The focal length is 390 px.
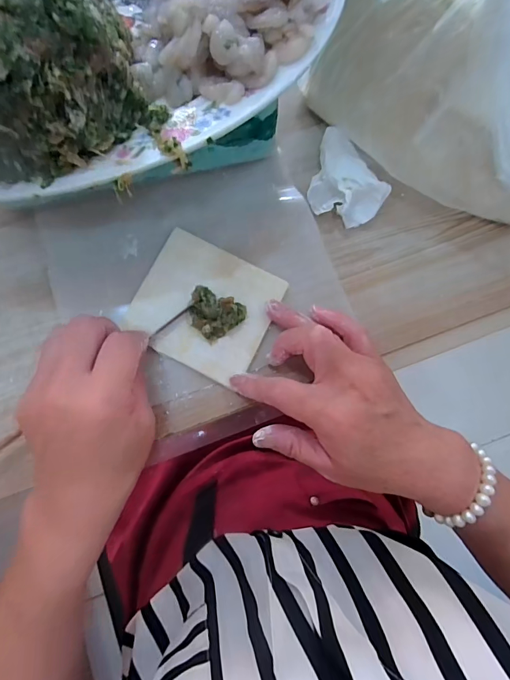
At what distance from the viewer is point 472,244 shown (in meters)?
0.31

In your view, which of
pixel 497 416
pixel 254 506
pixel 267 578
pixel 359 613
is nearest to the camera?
pixel 359 613

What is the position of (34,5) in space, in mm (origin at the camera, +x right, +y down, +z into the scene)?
(-93, -142, 164)

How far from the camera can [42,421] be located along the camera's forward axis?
0.709ft

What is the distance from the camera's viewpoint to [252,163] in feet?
1.06

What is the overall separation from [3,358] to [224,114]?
227mm

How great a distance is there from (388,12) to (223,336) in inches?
8.74

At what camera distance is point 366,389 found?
9.91 inches

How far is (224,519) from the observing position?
378 millimetres

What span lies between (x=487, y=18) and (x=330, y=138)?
114 millimetres

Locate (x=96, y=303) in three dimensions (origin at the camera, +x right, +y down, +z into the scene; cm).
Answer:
(-12.0, -2.8, 29.4)

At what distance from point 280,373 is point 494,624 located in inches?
7.34

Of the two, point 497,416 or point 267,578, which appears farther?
point 497,416

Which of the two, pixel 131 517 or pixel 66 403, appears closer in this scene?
pixel 66 403

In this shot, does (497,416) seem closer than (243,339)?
No

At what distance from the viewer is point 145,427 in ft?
0.77

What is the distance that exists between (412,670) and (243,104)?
1.014ft

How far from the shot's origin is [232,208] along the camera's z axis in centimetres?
31.0

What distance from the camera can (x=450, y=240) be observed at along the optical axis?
0.31m

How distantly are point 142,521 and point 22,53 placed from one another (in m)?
0.45

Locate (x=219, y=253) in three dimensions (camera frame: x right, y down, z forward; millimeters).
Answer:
(-28, -68, 302)

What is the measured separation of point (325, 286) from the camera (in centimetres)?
29.7

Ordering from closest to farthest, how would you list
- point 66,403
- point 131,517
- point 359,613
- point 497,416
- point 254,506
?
point 66,403 → point 359,613 → point 254,506 → point 131,517 → point 497,416
